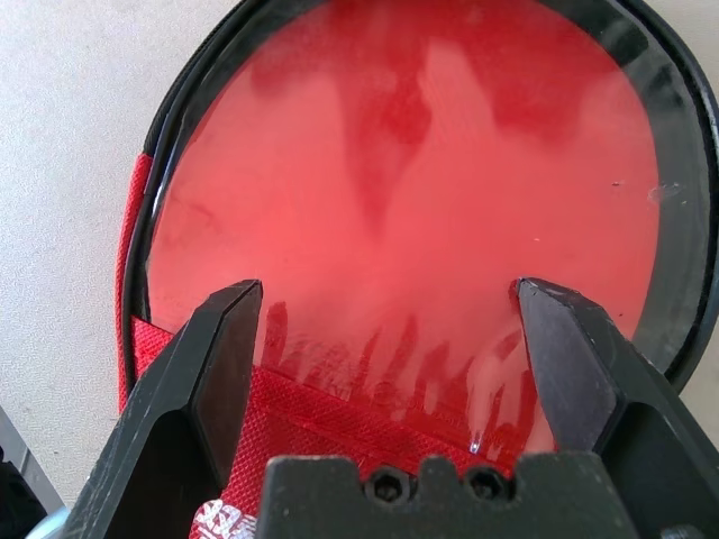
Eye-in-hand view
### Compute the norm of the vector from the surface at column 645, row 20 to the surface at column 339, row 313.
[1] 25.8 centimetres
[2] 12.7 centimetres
[2]

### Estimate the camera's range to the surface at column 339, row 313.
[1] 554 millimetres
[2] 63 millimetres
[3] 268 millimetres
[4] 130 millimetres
[4]

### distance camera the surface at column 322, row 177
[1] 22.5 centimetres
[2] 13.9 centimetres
[2]

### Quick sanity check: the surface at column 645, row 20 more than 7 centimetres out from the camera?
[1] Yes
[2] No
[1]

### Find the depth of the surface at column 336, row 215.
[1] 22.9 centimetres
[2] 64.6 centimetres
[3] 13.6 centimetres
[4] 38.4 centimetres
[3]

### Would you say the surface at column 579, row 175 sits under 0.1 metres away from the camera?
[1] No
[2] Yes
[1]

